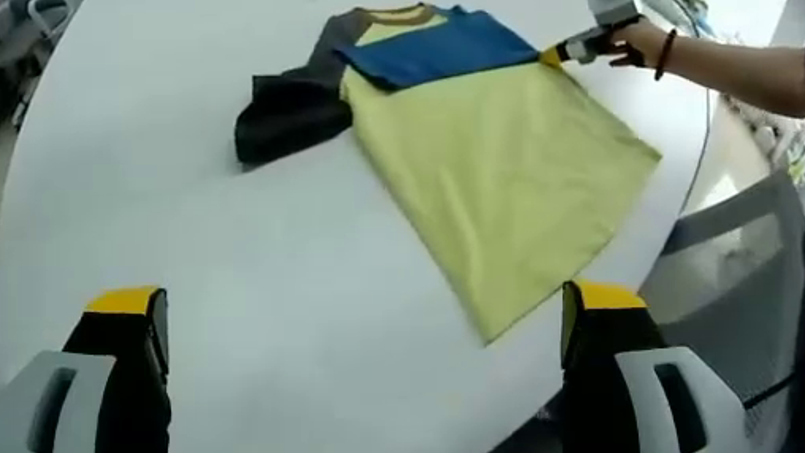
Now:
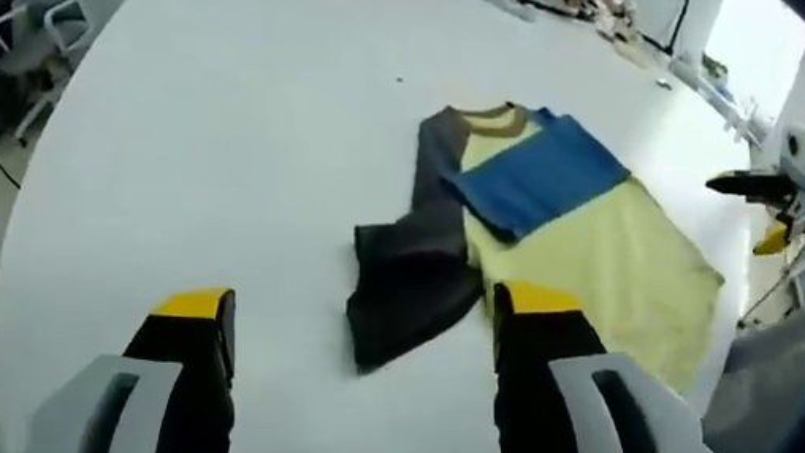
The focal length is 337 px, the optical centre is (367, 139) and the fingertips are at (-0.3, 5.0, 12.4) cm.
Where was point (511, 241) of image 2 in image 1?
[389, 90]
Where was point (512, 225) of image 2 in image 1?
[393, 79]
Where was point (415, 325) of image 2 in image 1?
[286, 131]
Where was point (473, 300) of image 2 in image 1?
[342, 123]
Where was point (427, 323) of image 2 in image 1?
[296, 131]
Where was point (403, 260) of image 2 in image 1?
[281, 88]
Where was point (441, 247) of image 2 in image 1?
[313, 81]
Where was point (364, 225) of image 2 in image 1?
[259, 76]
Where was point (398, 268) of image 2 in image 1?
[277, 96]
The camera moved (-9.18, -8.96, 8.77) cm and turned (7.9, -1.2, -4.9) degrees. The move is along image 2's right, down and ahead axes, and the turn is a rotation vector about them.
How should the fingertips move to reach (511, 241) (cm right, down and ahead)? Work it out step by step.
In image 1: (389, 90)
Lens distortion: too large to triangulate
Estimated depth ≈ 26.7 cm
Right of the camera ≈ 12.6 cm
Down from the camera ≈ 9.0 cm
Offset = (right, down, depth) − fingertips = (12.6, 9.0, 26.7) − (-0.3, 5.0, 12.4) = (12.9, 4.0, 14.3) cm
Between the fingers? no
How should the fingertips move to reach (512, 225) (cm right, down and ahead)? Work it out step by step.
In image 1: (393, 79)
Lens distortion: too large to triangulate
Estimated depth ≈ 27.4 cm
Right of the camera ≈ 12.9 cm
Down from the camera ≈ 7.7 cm
Offset = (right, down, depth) − fingertips = (12.9, 7.7, 27.4) − (-0.3, 5.0, 12.4) = (13.2, 2.7, 15.0) cm
Between the fingers? no
